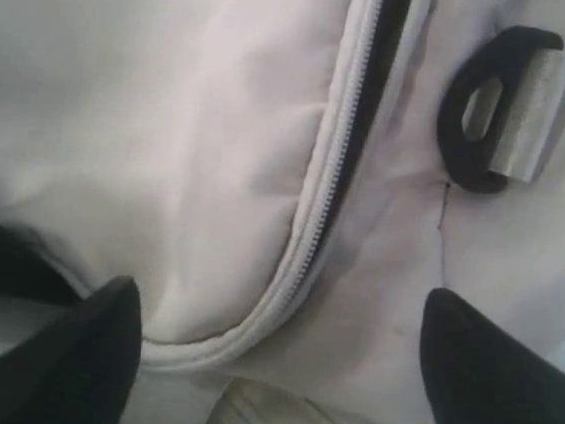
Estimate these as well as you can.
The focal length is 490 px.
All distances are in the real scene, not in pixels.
Question: Please give distance of the spot at pixel (x=540, y=404) from the spot at pixel (x=431, y=325).
Answer: approximately 3.9 centimetres

Question: Looking at this photo, what's the depth of the spot at pixel (x=100, y=416)?
Answer: approximately 9.9 centimetres

Question: depth from camera for the spot at pixel (x=311, y=135)
Answer: approximately 14.1 centimetres

Question: Looking at this photo, what's the depth of the spot at pixel (x=352, y=321)?
Answer: approximately 16.5 centimetres

Question: how far away is the spot at pixel (x=100, y=416) from the spot at pixel (x=352, y=321)
Answer: approximately 8.8 centimetres

Question: Is the spot at pixel (x=540, y=404) more than 20 centimetres from where the picture was taken? Reply YES or NO.
Answer: NO

Question: Camera-to-spot at pixel (x=66, y=420) range?
Answer: approximately 8.4 centimetres

Question: Which is the more faraway one, the spot at pixel (x=504, y=383) or the spot at pixel (x=431, y=325)?
Answer: the spot at pixel (x=431, y=325)

